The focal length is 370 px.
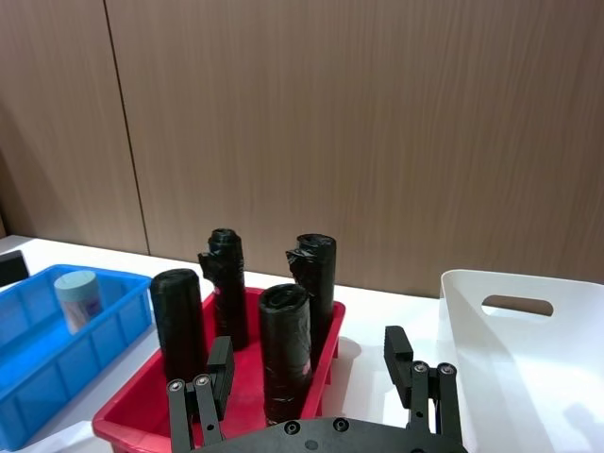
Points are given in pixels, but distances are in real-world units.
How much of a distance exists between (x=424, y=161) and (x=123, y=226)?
590mm

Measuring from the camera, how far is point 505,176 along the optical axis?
1.659 feet

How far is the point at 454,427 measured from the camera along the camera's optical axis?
11.4 cm

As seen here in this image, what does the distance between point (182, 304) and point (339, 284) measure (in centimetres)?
36.1

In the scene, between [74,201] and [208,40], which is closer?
[208,40]

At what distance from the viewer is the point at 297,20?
517mm

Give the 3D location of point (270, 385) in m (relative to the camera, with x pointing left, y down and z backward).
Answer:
(0.027, 0.141, -0.330)

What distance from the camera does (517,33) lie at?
44.5 cm

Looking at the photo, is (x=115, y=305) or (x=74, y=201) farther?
(x=74, y=201)

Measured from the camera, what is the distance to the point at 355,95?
52.9cm

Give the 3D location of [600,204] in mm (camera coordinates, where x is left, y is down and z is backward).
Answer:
(-393, -30, -482)

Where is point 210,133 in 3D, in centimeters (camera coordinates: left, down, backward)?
(15.0, -15.6, -62.1)

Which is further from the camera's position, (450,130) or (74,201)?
(74,201)

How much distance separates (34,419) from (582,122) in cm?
70.1

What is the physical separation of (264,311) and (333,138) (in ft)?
1.116

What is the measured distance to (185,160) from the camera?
656 millimetres

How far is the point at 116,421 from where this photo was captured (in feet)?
1.061

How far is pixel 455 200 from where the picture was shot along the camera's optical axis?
53.8cm

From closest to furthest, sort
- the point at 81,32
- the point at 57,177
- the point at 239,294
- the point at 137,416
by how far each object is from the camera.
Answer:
the point at 137,416, the point at 239,294, the point at 81,32, the point at 57,177

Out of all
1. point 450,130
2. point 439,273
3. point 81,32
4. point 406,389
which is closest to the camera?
point 406,389

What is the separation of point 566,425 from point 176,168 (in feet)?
2.141

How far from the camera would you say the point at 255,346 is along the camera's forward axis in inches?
19.29

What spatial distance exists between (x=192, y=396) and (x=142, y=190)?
0.643 m
